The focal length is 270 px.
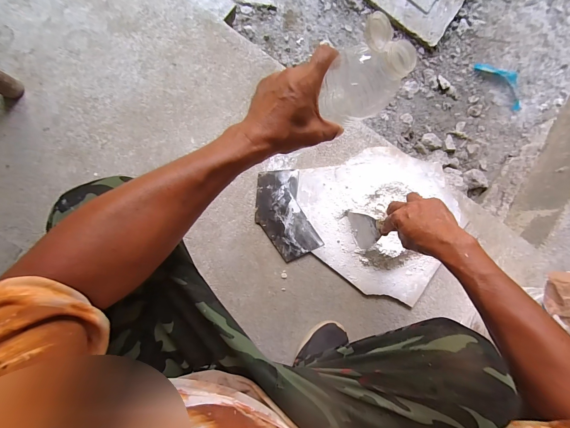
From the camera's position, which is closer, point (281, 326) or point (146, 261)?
point (146, 261)

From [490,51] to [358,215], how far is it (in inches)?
35.81

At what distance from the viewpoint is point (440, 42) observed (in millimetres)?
970

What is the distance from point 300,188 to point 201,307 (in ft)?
1.292

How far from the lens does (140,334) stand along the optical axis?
316 millimetres

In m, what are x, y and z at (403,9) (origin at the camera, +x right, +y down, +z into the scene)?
(0.406, -0.697, 0.926)

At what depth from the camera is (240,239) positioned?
2.071ft

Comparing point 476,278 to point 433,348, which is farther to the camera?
point 476,278

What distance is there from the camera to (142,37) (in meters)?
0.620

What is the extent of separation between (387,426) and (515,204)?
36.23 inches

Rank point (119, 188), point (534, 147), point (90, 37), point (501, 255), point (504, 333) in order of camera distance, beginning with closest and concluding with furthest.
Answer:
1. point (119, 188)
2. point (504, 333)
3. point (90, 37)
4. point (501, 255)
5. point (534, 147)

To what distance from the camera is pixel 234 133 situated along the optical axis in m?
0.297

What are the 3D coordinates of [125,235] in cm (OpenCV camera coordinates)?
(-14.4, 1.9, 24.4)

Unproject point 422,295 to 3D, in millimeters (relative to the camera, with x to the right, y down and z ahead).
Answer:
(345, 204, 682)

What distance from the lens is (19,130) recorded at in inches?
23.00

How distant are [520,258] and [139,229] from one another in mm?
903

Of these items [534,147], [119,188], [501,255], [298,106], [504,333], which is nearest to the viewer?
[119,188]

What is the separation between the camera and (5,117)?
0.583 m

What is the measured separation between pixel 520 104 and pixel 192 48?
1114 millimetres

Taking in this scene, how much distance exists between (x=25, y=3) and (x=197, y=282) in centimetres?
75.9

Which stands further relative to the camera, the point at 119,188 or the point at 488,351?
the point at 488,351

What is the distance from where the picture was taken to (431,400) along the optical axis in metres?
0.279

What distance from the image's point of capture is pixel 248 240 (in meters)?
0.633
